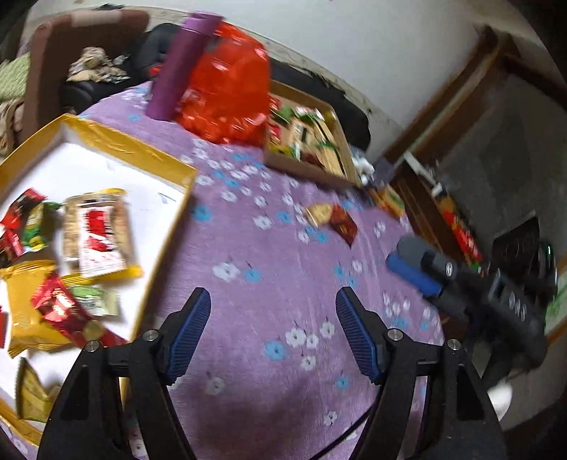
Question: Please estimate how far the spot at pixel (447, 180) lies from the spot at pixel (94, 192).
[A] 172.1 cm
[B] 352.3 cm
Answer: [A] 172.1 cm

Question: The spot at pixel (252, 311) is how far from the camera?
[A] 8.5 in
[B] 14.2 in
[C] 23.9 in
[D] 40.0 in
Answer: [A] 8.5 in

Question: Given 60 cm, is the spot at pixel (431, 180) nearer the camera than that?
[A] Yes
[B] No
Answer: [B] No

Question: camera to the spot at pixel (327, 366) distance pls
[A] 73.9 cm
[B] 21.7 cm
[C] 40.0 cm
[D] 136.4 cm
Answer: [B] 21.7 cm

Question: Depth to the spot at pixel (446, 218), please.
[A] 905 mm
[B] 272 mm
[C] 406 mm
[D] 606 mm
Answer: [A] 905 mm

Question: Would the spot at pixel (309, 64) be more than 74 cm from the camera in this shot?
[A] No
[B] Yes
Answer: [B] Yes

